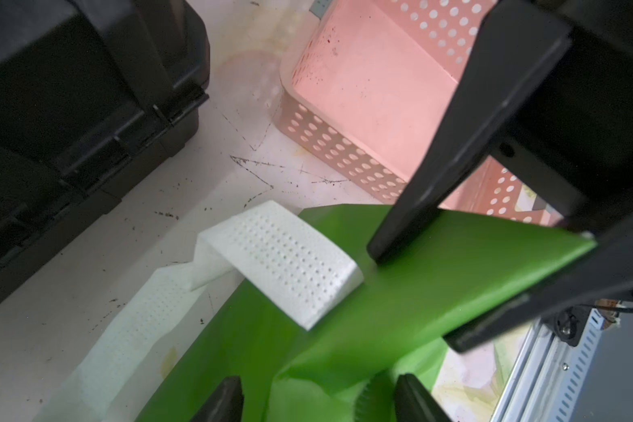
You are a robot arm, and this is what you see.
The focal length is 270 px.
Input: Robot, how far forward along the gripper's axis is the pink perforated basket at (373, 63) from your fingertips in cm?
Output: Around 31.2 centimetres to go.
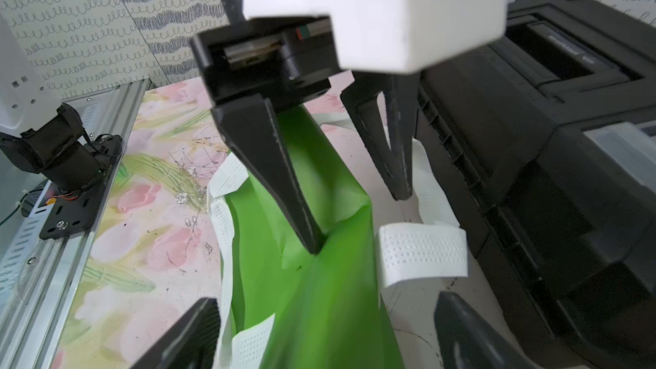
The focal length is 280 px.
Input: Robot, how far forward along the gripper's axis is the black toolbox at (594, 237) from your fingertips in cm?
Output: Around 5.8 centimetres to go.
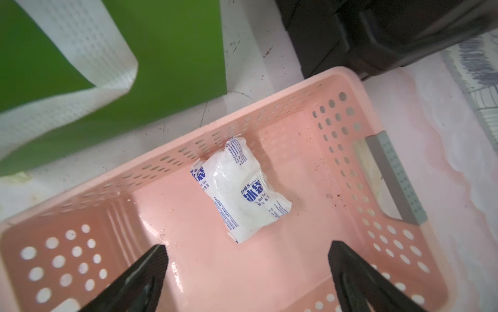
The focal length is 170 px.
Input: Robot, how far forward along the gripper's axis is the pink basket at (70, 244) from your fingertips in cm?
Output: Around 3.9 centimetres to go.
